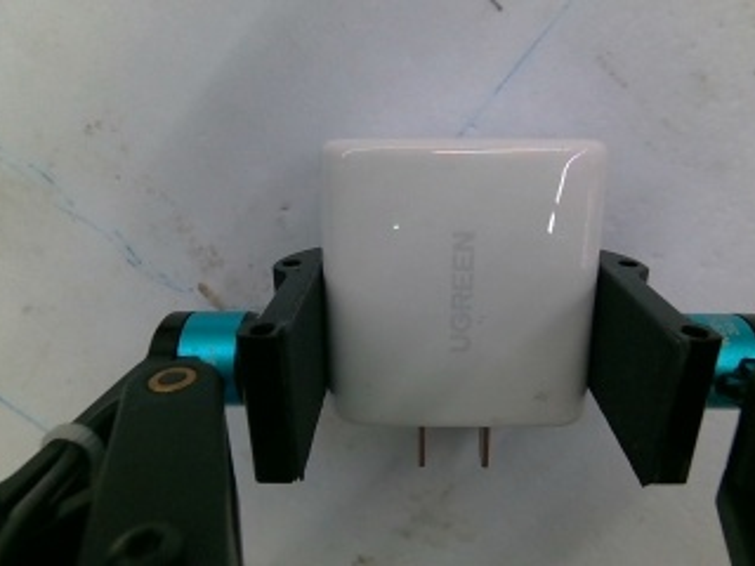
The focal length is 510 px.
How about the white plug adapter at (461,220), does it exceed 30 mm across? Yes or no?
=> Yes.
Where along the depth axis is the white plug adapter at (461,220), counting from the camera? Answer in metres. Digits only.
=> 0.075
